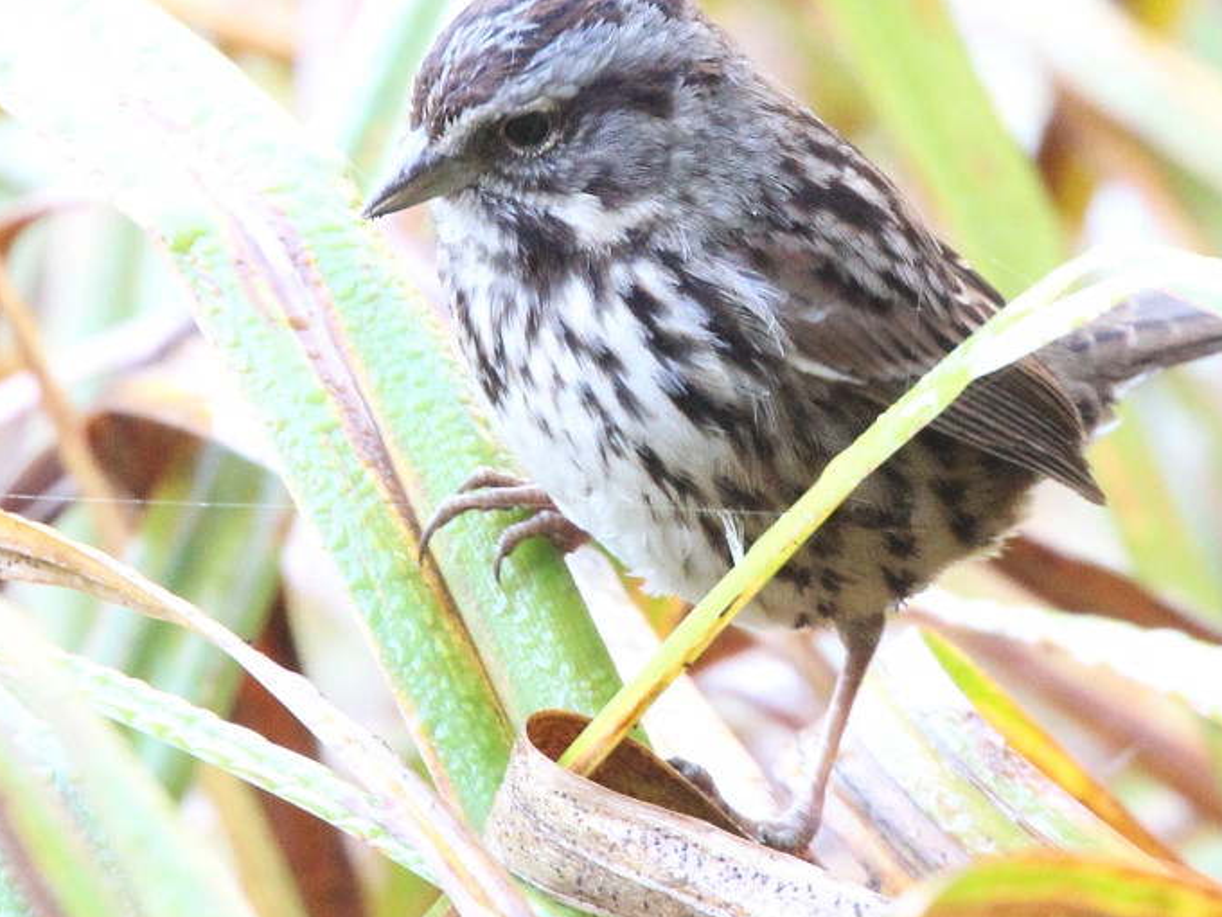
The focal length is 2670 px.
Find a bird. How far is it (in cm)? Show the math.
Location: (723, 320)
Endpoints: (430, 49), (994, 545)
Size in pixels = sqrt((994 - 430)^2 + (545 - 49)^2) = 751 px
Physical size ≈ 9.2 cm
Depth = focal length * physical size / size in pixels = 2670 * 9.2 / 751 = 32.7 cm
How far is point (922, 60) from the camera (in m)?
0.39
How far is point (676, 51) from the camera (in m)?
0.34
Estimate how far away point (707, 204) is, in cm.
33.3
